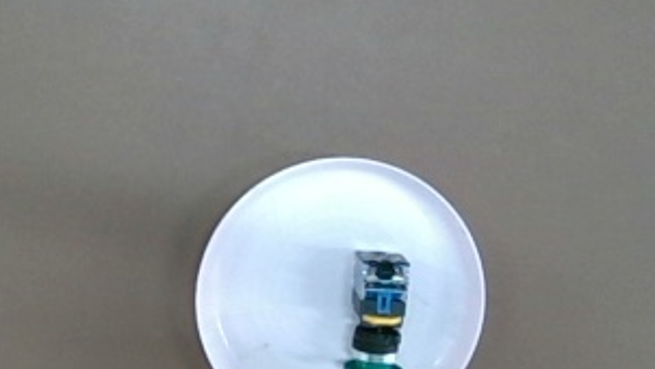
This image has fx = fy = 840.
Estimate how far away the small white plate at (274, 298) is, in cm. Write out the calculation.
Real span ≈ 18.7 cm
Opposite edges: (196, 299), (484, 299)
Span in the image = 484 - 196 = 288 px
Distance from the camera = focal length · real span / span in the image = 840 · 18.7 / 288 = 54.5 cm
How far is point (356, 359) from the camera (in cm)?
54.4
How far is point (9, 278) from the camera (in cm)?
55.3
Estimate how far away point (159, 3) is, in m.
0.54
